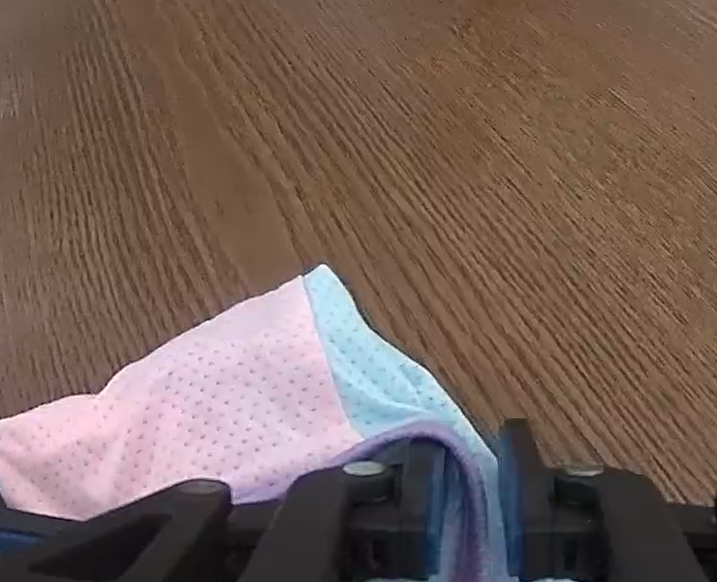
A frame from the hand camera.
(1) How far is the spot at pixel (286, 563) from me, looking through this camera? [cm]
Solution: It's about 7.6 centimeters away.
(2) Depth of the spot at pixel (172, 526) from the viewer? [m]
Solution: I'd estimate 0.084 meters.
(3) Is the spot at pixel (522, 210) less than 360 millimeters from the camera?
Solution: Yes
